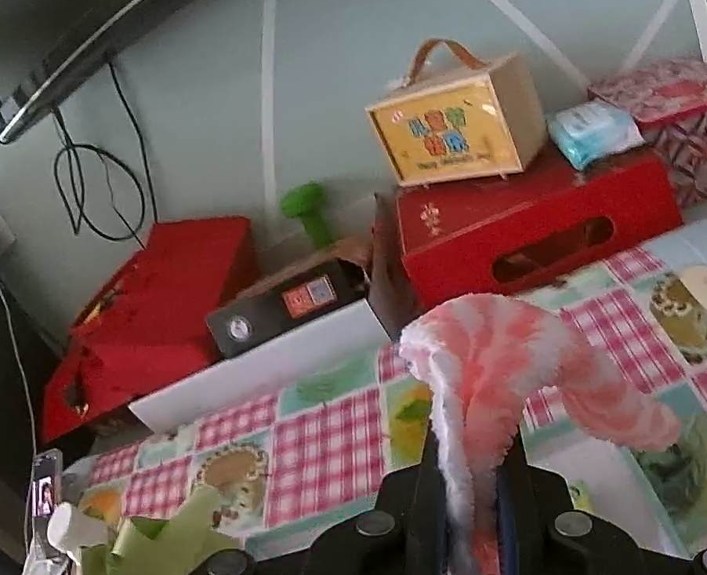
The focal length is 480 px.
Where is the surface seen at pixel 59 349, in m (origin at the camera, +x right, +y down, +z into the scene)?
(-0.689, 0.130, 0.957)

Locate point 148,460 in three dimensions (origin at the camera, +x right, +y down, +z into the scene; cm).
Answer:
(-27.1, 21.1, 54.8)

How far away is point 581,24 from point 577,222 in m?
0.36

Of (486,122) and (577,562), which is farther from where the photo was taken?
(486,122)

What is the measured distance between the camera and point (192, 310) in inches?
24.05

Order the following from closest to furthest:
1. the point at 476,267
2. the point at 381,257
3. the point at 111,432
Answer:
the point at 476,267, the point at 381,257, the point at 111,432

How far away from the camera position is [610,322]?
0.36m

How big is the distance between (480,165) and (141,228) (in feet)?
1.99

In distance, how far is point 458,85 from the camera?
518 millimetres

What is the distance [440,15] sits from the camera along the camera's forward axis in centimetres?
61.8

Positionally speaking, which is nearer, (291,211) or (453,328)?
(453,328)

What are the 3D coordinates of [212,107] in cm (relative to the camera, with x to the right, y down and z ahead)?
(-24.0, -28.5, 72.1)

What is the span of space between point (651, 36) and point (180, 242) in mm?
823

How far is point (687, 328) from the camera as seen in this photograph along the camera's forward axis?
1.007 ft

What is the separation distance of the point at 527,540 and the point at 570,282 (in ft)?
1.31

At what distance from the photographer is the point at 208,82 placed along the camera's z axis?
70.0 cm

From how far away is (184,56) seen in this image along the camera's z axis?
677 millimetres

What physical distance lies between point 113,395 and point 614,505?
0.68 meters

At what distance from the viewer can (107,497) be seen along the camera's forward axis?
0.54m

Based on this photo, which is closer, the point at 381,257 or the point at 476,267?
the point at 476,267

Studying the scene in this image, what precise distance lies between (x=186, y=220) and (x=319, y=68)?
338 millimetres

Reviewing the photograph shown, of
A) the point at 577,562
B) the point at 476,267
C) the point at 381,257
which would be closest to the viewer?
the point at 577,562

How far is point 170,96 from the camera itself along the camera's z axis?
713mm
